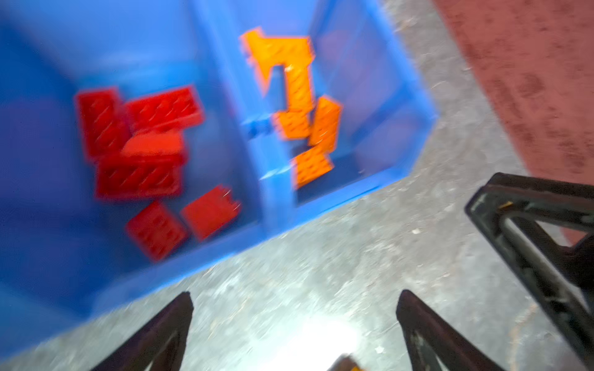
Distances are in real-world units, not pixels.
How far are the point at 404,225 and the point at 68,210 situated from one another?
1.114ft

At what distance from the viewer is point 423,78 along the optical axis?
356mm

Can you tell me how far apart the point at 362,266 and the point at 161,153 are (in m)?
0.24

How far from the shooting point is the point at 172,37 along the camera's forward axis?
8.79 inches

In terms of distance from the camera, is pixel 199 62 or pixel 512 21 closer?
pixel 199 62

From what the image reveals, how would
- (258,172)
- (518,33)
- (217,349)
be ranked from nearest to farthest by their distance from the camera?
(258,172) → (217,349) → (518,33)

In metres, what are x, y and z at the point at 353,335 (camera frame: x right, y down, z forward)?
(0.064, 0.155, 0.228)

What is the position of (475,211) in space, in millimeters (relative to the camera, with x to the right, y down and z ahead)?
(84, 12, 97)

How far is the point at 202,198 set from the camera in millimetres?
191

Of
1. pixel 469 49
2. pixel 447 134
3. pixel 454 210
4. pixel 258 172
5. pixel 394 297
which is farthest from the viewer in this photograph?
pixel 469 49

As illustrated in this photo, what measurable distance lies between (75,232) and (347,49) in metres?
0.30

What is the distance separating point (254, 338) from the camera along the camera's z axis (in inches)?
8.07

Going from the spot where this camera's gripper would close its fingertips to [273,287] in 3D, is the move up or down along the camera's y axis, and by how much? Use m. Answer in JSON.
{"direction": "down", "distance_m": 0.051}

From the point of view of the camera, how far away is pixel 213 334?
0.648ft

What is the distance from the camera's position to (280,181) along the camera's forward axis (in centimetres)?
14.0

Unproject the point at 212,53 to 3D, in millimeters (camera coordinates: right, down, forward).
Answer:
(-61, -90, 154)

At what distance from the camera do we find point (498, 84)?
418 millimetres

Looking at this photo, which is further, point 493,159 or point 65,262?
point 493,159

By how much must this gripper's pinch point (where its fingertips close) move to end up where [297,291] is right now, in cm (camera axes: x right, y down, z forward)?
(0.3, 5.7, 13.1)

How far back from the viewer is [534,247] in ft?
0.28

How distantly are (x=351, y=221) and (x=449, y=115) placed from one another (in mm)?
258

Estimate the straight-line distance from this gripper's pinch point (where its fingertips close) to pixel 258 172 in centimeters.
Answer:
7.3

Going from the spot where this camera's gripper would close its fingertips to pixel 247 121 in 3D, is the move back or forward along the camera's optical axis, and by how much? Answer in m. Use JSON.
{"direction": "forward", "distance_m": 0.043}

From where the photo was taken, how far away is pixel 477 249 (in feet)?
0.97

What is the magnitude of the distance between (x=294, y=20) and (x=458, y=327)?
417mm

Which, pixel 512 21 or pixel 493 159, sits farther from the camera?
pixel 512 21

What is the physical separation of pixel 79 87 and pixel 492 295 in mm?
552
